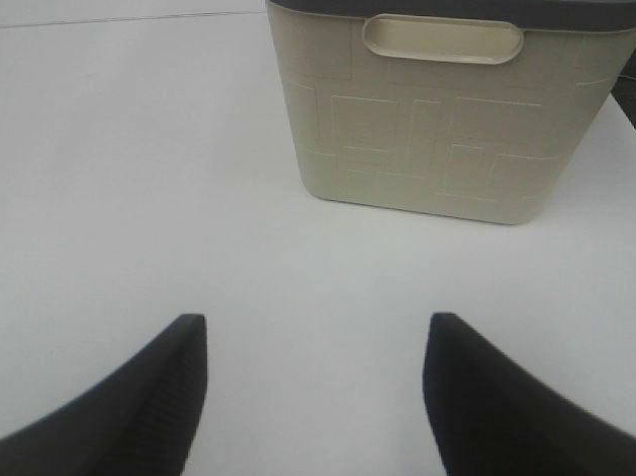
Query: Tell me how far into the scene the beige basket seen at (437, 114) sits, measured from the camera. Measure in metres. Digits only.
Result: 0.349
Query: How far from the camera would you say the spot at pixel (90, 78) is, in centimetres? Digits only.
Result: 59.7
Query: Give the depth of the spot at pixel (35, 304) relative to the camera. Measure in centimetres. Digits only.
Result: 41.3
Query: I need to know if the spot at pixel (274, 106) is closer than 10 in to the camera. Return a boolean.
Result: False
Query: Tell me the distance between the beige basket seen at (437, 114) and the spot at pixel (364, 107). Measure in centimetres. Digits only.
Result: 5.1
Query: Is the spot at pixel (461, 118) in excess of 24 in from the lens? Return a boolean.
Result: False
